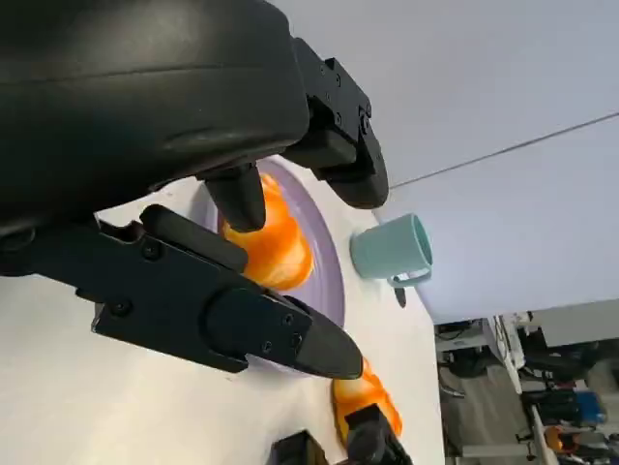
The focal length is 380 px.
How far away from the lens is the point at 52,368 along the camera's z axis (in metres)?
0.179

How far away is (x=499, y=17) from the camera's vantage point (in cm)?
44.5

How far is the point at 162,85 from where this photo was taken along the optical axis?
0.060 m

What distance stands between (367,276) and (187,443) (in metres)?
0.365

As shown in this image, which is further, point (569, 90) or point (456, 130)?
point (456, 130)

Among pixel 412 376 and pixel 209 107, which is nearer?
pixel 209 107

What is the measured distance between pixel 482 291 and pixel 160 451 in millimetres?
682

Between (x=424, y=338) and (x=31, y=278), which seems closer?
(x=31, y=278)

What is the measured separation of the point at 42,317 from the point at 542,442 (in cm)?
331.6

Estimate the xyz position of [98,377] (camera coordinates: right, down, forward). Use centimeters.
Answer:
(-11.2, 7.5, 19.6)

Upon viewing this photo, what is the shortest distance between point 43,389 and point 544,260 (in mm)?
712

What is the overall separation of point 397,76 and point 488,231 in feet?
1.013

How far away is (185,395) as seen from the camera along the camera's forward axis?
0.239 meters

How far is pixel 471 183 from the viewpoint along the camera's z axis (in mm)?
600

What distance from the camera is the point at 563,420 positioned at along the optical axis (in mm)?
2683

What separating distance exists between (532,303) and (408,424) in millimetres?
366

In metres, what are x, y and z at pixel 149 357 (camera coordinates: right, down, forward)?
(-0.098, 0.074, 0.225)

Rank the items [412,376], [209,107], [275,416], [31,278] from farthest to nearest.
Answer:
1. [412,376]
2. [275,416]
3. [31,278]
4. [209,107]

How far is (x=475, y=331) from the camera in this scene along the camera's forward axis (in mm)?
1622

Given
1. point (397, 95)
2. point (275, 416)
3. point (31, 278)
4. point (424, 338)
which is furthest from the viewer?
point (424, 338)

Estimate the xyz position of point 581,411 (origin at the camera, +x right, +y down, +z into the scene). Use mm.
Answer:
(1852, 1233, 2611)

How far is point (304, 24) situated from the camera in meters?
0.519

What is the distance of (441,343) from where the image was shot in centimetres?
169.4
